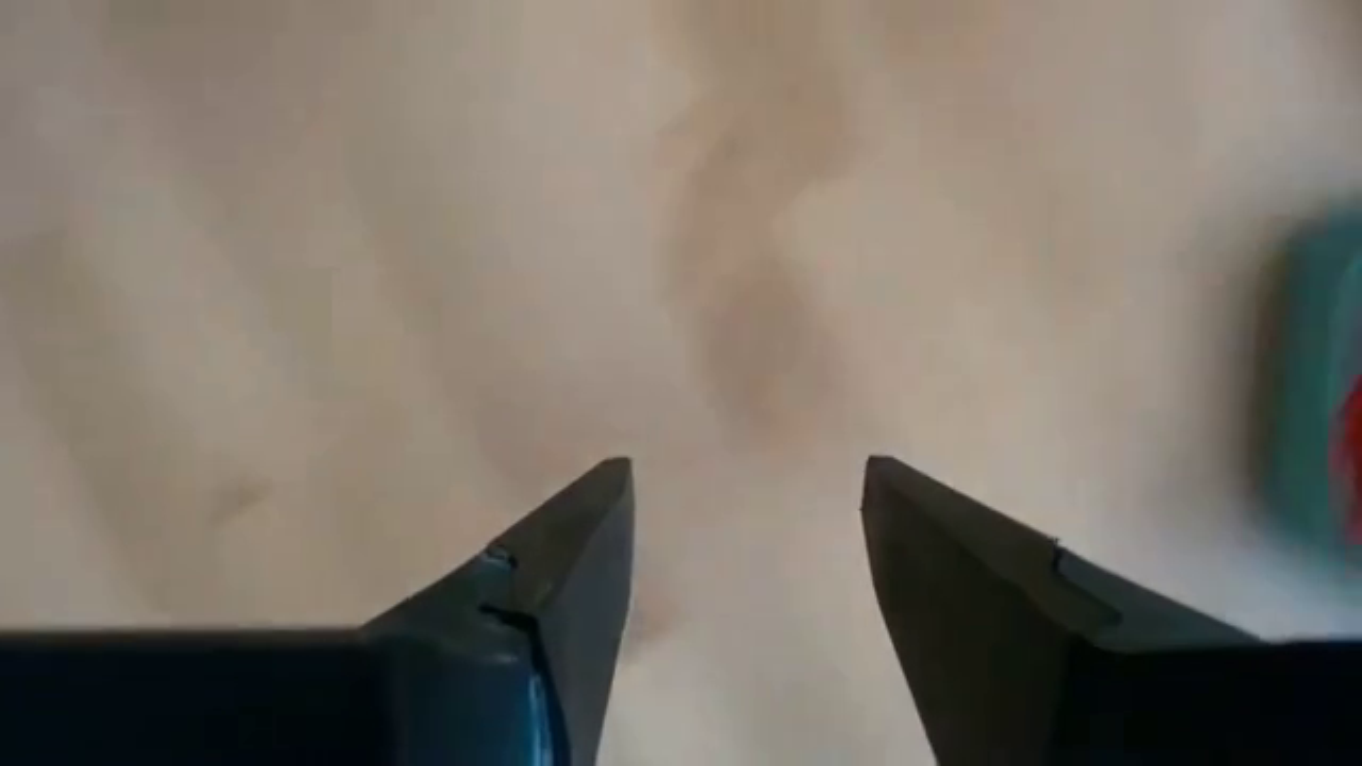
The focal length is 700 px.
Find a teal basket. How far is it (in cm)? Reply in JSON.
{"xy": [1320, 362], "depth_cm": 23.5}
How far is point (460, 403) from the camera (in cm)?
26.3
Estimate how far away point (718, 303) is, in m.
0.26
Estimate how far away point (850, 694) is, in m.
0.26
